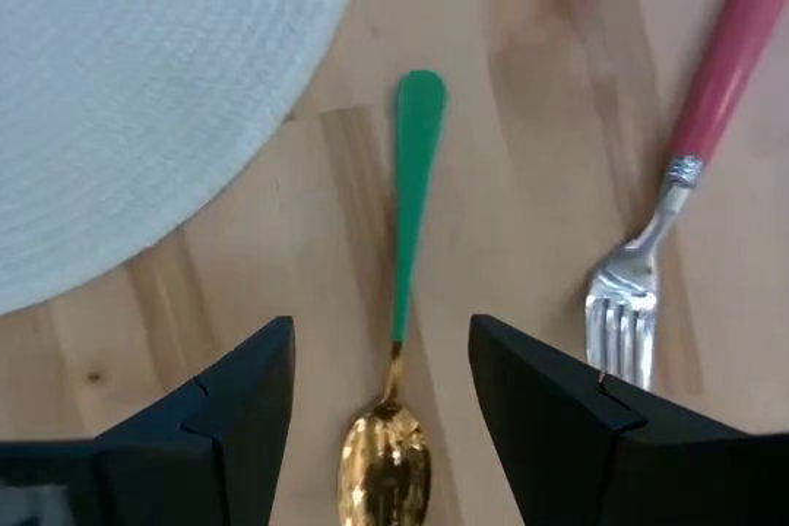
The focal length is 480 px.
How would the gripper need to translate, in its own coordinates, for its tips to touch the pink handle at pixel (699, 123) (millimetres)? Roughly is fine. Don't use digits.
Right: one hundred thirteen millimetres / up: forty-three millimetres / forward: seventy-seven millimetres
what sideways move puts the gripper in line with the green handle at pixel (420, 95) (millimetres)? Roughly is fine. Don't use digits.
Right: fifteen millimetres
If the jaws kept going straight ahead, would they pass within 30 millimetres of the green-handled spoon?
No
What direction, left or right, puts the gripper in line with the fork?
Right
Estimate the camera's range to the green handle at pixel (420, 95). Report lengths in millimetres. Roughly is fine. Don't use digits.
One hundred sixty-nine millimetres
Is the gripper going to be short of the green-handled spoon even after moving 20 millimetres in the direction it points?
Yes
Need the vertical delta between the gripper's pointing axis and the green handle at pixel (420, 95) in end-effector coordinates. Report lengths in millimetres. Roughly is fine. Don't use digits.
Up: fifty-one millimetres
